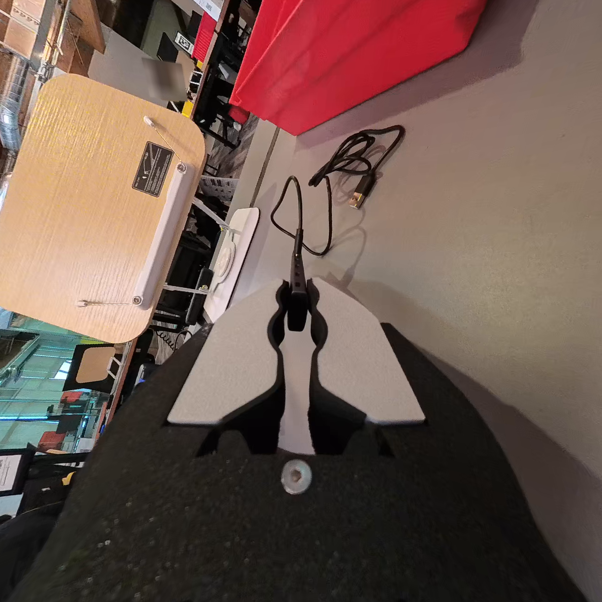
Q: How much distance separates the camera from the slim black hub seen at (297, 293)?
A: 0.119 meters
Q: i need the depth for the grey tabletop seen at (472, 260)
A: 0.141 meters
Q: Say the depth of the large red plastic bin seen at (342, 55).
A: 0.214 meters
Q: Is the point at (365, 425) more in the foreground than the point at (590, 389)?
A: yes
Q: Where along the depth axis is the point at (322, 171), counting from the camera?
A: 0.254 meters
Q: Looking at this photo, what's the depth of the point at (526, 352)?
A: 0.113 meters
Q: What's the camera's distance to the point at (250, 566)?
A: 0.039 meters
